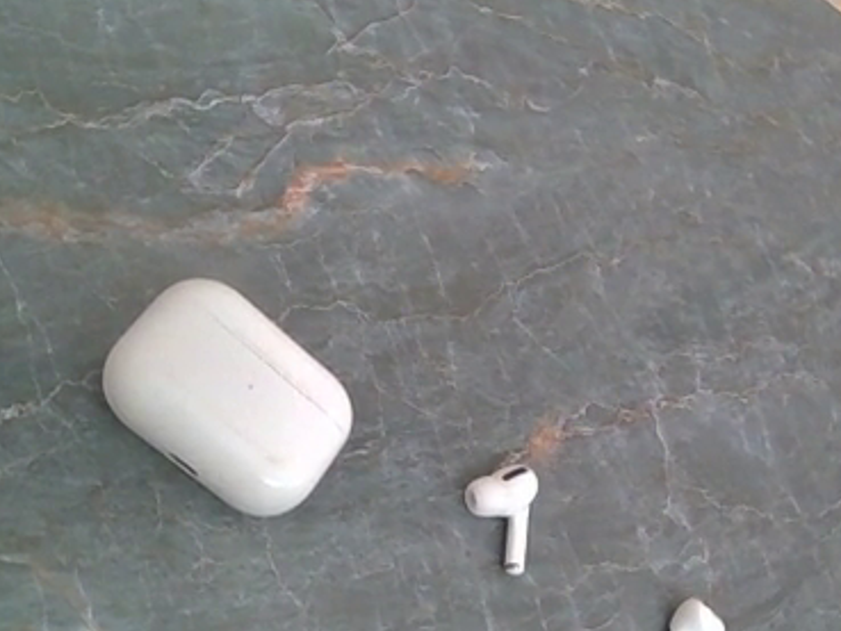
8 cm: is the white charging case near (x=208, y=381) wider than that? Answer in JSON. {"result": false}
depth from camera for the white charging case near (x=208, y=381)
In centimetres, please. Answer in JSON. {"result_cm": 21}
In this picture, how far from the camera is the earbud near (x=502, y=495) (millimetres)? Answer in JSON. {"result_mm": 274}
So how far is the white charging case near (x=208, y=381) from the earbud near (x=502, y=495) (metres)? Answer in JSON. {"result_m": 0.10}
